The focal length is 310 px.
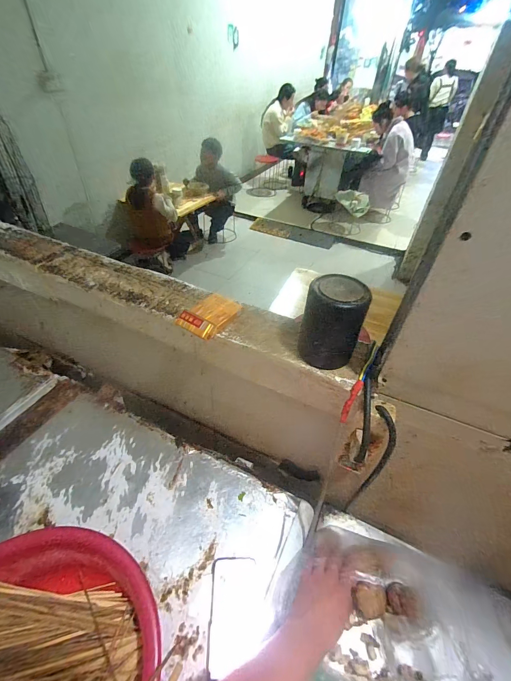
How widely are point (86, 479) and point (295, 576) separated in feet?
1.595

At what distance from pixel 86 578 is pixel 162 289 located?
550 mm

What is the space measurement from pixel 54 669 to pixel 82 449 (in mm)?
407

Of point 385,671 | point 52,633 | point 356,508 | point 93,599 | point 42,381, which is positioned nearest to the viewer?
point 52,633

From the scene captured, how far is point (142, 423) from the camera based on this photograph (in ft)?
2.613

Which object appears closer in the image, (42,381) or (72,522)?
(72,522)

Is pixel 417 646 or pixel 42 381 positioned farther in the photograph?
pixel 42 381

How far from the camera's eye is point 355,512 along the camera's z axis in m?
0.728

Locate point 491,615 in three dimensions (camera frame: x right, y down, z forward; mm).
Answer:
(448, 523, 582)

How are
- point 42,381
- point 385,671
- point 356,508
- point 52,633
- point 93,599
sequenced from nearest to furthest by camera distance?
point 52,633 < point 93,599 < point 385,671 < point 356,508 < point 42,381

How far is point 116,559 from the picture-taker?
49.1 cm

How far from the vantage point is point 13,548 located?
494 millimetres

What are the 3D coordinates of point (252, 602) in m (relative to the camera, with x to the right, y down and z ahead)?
(-0.004, 0.454, 0.530)

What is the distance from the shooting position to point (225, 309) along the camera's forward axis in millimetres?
553

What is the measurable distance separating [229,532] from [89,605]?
25.3 centimetres

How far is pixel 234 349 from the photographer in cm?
52.4

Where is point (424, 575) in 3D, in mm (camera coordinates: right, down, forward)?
(336, 467, 609)

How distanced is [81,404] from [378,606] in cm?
84.2

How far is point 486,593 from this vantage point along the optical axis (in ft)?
1.964

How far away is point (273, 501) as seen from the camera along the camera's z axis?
0.665 m

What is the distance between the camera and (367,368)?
1.487 ft

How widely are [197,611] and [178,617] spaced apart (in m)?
0.031

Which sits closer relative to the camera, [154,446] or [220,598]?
[220,598]
